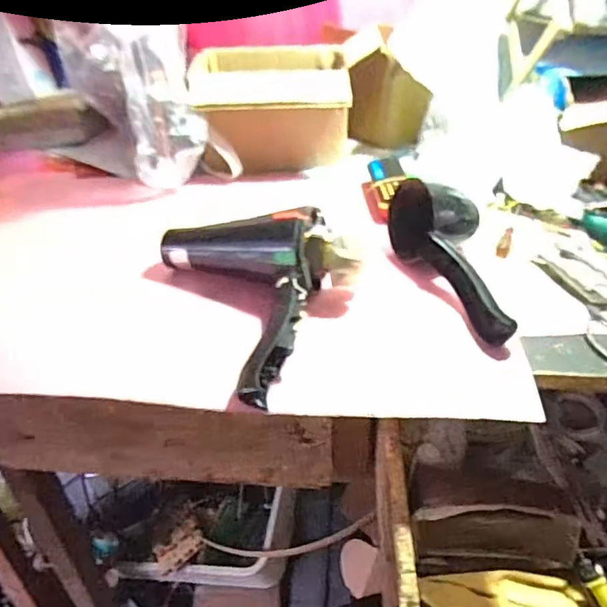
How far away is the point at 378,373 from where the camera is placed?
45.2 cm

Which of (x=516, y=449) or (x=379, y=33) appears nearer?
(x=516, y=449)

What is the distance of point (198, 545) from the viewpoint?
83.0cm

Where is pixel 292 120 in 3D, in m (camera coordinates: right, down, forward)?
(-0.016, -0.259, 0.729)

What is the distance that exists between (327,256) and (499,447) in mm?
272

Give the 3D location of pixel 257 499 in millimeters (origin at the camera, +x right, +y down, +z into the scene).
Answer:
(-80, 337, 886)

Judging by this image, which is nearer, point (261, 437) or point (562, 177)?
point (261, 437)

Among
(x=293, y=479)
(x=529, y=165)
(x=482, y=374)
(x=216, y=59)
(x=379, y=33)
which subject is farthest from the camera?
(x=216, y=59)

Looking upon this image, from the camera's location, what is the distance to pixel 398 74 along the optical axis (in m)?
0.75

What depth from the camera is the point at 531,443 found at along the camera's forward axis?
0.53 meters

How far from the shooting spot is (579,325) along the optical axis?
0.49 metres

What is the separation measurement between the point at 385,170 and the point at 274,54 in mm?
269

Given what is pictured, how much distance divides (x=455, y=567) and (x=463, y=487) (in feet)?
0.26

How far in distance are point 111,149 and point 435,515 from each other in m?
0.74

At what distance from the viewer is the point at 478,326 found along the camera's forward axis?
1.530 feet

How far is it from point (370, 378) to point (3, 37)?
763mm

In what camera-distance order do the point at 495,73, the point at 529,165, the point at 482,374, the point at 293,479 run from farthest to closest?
the point at 495,73
the point at 529,165
the point at 293,479
the point at 482,374

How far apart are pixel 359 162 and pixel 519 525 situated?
53.1 cm

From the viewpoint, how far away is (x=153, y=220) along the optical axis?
26.67 inches

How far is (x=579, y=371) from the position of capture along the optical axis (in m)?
0.44

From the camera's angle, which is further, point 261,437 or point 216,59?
point 216,59

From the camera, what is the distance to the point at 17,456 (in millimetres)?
566

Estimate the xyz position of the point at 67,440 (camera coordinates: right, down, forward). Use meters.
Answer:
(-0.255, 0.148, 0.559)
